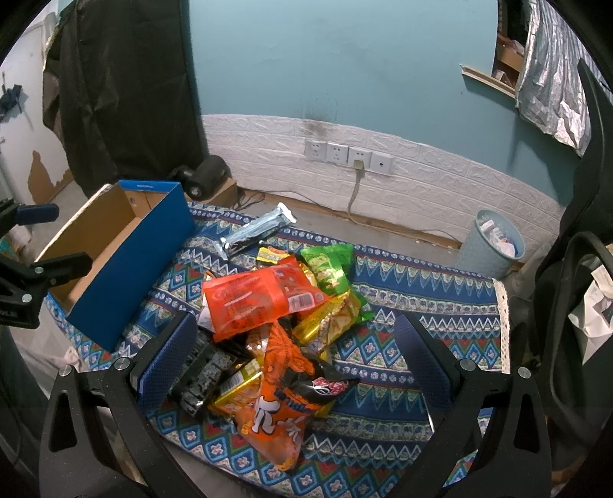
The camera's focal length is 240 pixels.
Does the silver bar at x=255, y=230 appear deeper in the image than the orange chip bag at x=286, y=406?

yes

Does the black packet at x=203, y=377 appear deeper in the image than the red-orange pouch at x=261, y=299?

no

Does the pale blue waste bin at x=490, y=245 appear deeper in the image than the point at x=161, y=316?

yes

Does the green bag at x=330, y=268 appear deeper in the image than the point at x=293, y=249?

no

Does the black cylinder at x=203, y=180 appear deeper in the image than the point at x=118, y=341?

yes

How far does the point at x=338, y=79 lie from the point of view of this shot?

about 0.623 m

